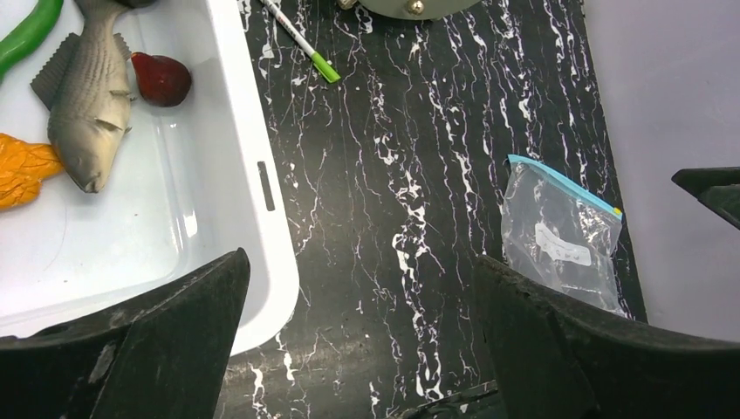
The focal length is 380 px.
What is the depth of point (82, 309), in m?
0.322
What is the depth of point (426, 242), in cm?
50.6
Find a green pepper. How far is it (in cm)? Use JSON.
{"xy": [30, 30], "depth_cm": 32.7}
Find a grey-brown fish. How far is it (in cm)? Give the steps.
Pixel: (88, 109)
Opposite edges: (40, 97), (130, 95)
Span in the image = √((130 − 40)² + (97 − 95)²) = 90 px
Physical span ≈ 7.5 cm
Distance from the camera = focal length × physical span / span in the image = 380 × 7.5 / 90 = 31.7 cm
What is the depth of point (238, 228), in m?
0.301
